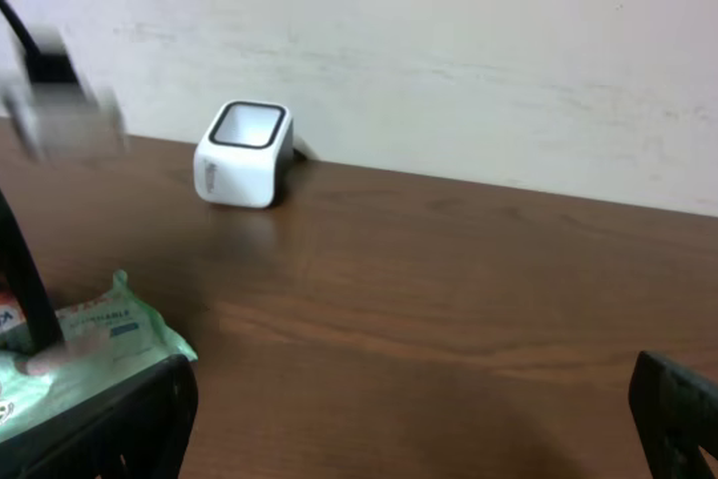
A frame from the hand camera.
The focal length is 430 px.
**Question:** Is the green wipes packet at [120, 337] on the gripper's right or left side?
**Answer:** Pretty sure it's left.

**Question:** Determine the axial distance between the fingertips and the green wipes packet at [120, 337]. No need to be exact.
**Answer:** Around 6 in to go.

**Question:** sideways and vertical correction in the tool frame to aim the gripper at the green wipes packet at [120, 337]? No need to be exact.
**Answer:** Move 7 in to the left and 4 in down.

